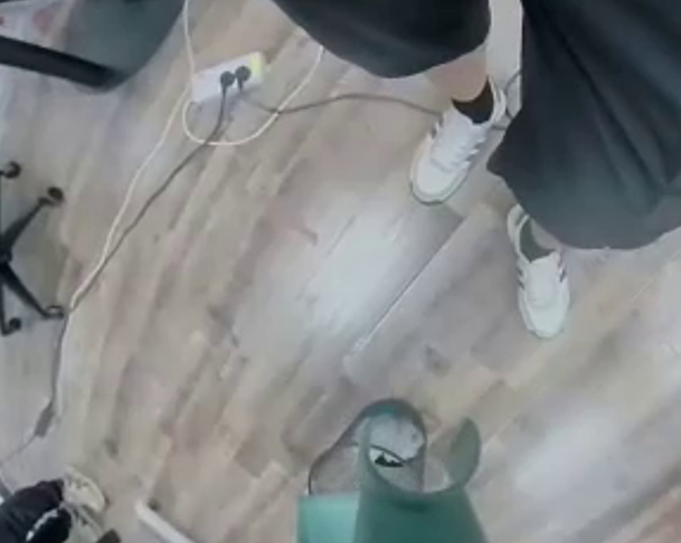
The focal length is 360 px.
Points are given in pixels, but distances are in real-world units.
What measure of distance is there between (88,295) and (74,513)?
1.188 metres

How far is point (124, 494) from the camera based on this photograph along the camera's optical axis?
3.870ft

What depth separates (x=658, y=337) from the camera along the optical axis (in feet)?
2.021

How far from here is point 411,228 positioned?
0.792m

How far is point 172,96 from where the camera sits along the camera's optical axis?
97.5 centimetres

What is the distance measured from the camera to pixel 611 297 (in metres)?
0.655

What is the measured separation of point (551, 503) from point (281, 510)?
81.2 centimetres

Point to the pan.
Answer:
[326,525]

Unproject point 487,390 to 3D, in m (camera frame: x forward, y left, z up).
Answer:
(0.742, -0.338, -0.262)

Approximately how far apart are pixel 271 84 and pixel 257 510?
3.972ft

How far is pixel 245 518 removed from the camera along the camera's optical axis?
98.6cm

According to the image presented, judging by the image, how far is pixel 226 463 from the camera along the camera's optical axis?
3.227 ft

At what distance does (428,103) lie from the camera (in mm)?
777

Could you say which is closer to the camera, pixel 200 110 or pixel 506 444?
pixel 506 444

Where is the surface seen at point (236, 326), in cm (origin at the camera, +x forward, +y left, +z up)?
(93.5, 27.6, -13.5)

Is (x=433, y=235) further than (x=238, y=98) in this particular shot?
No

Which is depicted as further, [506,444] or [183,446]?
[183,446]

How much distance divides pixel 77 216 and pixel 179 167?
469 millimetres
